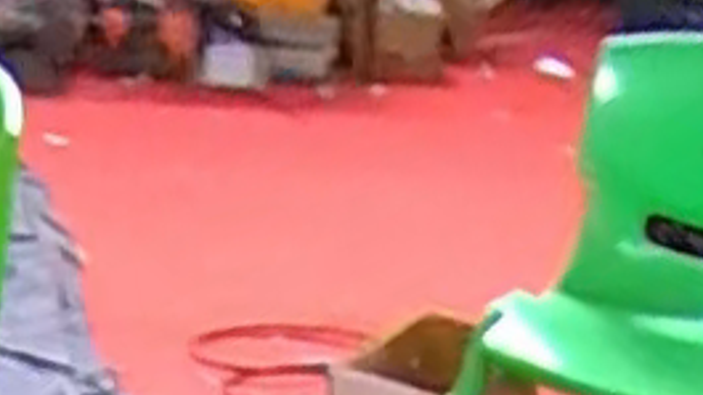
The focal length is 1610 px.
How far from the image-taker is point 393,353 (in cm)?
172.3

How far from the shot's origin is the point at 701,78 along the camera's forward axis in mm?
1617

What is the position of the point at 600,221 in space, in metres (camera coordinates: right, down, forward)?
(0.248, 0.025, 1.638)

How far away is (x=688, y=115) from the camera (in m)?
1.624

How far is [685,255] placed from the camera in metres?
1.636

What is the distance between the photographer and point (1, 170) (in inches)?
48.74

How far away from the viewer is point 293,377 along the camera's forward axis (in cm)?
197.2

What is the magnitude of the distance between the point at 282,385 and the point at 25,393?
318 mm

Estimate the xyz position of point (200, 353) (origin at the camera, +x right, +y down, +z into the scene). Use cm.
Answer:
(-19.0, 19.7, 201.5)

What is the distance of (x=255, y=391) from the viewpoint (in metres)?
1.948

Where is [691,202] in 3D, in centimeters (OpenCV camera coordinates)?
(33.4, 0.6, 163.0)

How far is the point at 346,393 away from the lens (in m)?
1.642

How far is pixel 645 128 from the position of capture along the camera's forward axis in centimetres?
162.8
